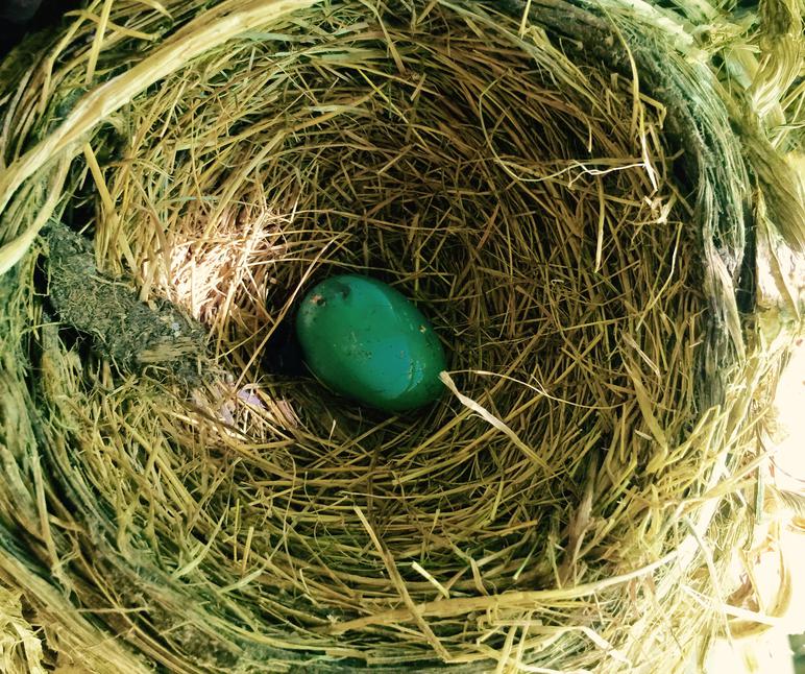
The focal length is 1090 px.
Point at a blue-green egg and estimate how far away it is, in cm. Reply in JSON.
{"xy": [370, 343], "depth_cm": 18.0}
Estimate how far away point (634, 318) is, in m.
0.167
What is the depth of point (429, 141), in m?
0.185
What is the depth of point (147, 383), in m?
0.172
